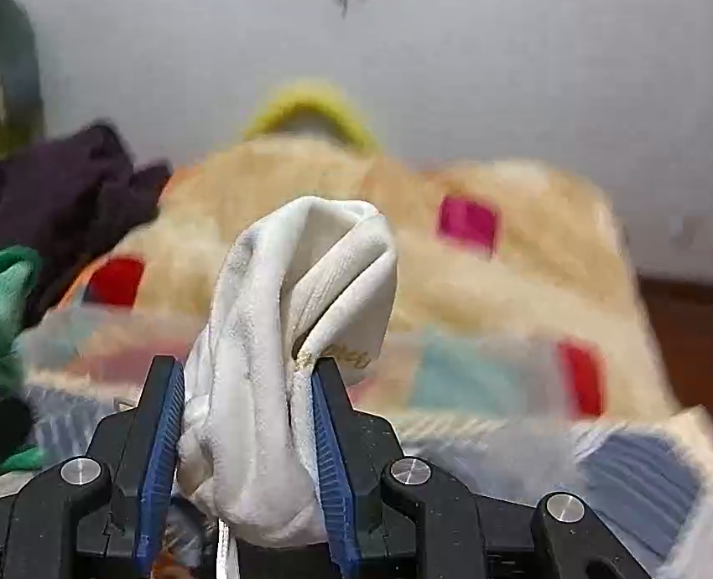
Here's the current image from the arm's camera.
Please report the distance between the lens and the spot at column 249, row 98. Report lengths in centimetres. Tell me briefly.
Measured from the camera, the spot at column 249, row 98 is 140.2 centimetres away.
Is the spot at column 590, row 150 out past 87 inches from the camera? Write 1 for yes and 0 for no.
0
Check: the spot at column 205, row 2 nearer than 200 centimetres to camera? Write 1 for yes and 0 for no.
1
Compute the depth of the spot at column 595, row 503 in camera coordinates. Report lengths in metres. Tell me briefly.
The distance between the lens and the spot at column 595, row 503 is 0.214 metres.
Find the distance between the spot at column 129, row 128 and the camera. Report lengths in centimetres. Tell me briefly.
Measured from the camera, the spot at column 129, row 128 is 146.9 centimetres away.
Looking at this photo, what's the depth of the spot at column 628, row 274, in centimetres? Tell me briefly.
The spot at column 628, row 274 appears at a camera distance of 67.3 centimetres.
